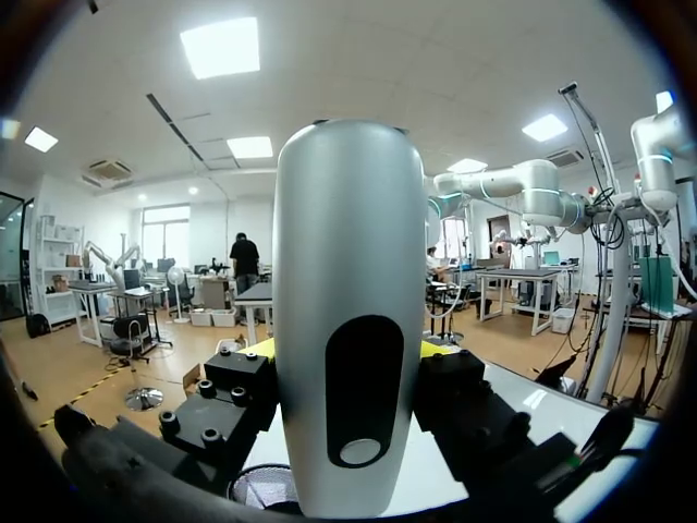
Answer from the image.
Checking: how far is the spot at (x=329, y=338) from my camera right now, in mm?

Its depth is about 67 millimetres.

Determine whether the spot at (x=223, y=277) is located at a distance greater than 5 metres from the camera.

nope

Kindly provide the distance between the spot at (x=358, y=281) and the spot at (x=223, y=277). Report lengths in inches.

Straight line: 166.7 inches.

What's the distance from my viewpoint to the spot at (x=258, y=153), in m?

Approximately 2.967 metres.

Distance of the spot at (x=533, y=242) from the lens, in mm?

I'd say 2788 millimetres.

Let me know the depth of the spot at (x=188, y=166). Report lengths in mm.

Depth: 2914 millimetres.

